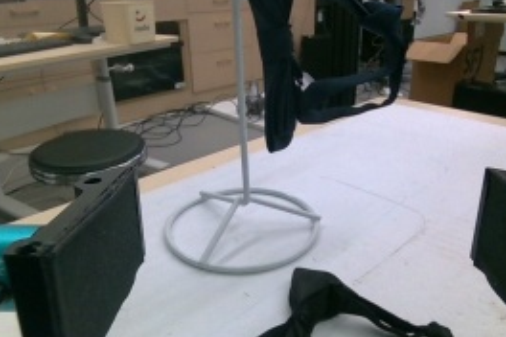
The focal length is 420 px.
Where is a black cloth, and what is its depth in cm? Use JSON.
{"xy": [296, 106], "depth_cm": 23.4}
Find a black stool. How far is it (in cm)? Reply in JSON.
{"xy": [85, 152], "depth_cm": 114.8}
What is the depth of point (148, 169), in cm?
192.8
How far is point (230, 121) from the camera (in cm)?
272.3
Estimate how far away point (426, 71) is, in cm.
222.6
